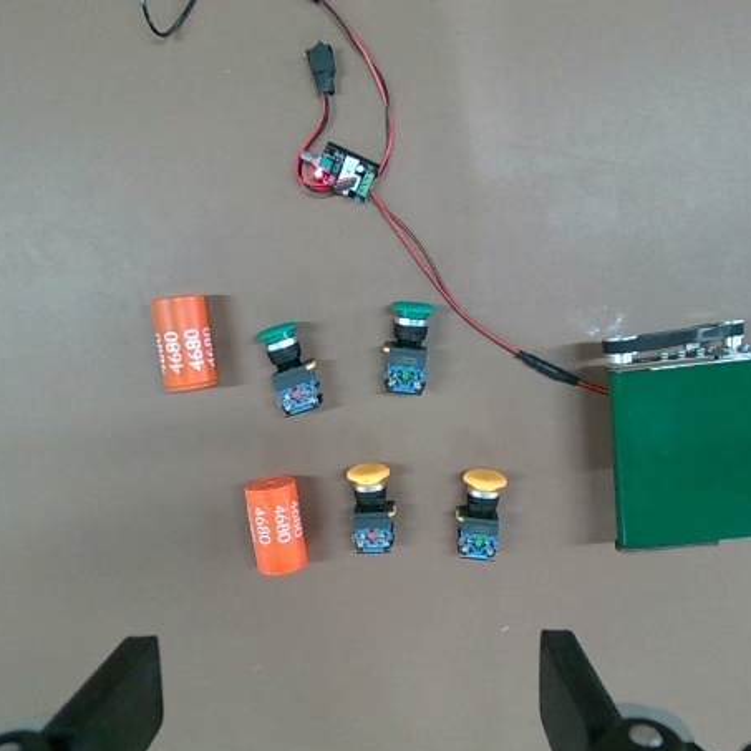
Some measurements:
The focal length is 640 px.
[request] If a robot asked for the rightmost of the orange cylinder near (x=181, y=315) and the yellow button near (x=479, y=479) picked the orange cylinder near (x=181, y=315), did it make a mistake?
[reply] Yes
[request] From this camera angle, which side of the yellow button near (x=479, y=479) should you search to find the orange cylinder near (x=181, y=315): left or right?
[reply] Left
